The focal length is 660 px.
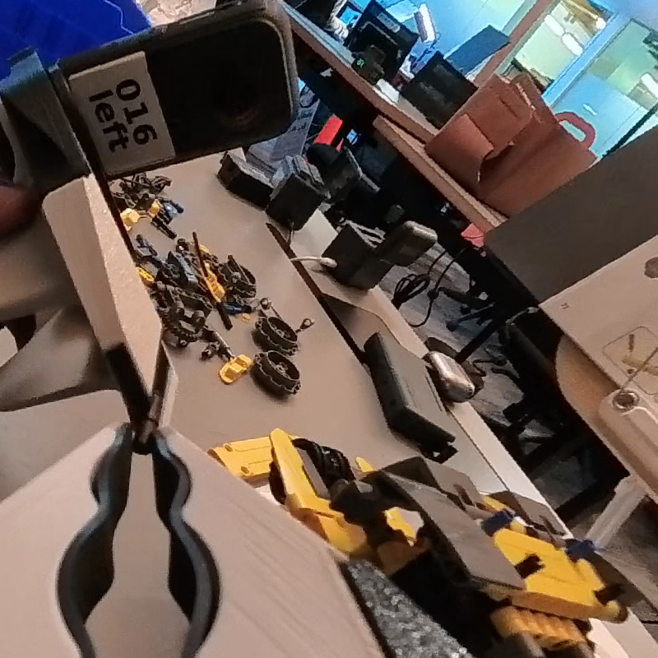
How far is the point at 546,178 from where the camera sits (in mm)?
2425

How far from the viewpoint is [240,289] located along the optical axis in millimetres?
559

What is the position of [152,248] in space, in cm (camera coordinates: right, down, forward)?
(-13.9, -5.9, 51.9)

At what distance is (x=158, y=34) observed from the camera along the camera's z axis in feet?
0.86

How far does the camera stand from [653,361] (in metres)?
0.43

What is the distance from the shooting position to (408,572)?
0.21m

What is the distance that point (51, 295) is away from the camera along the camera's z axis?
0.559 feet

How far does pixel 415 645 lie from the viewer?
80 millimetres

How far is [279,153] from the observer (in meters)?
0.99

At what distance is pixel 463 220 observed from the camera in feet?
7.71
